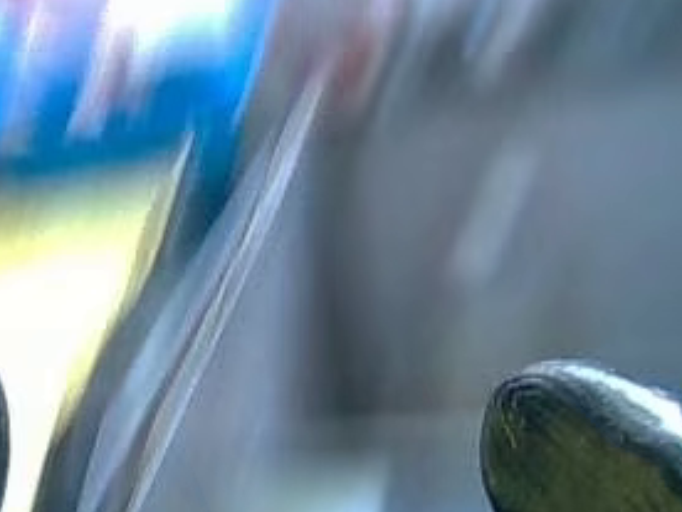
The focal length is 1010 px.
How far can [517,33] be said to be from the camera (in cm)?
59.1

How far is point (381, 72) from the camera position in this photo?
597mm

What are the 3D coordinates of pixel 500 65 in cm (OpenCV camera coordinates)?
(8.8, -10.7, 59.2)

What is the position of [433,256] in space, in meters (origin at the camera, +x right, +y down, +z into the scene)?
(0.051, 0.001, 0.578)

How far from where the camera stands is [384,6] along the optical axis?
1.951ft

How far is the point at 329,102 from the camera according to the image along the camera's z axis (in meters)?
0.601

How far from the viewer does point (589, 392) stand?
88 mm

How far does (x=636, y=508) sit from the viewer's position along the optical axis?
7.8 centimetres

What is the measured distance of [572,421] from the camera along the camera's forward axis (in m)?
0.089

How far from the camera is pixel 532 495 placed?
0.323 ft

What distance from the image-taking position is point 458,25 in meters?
0.593
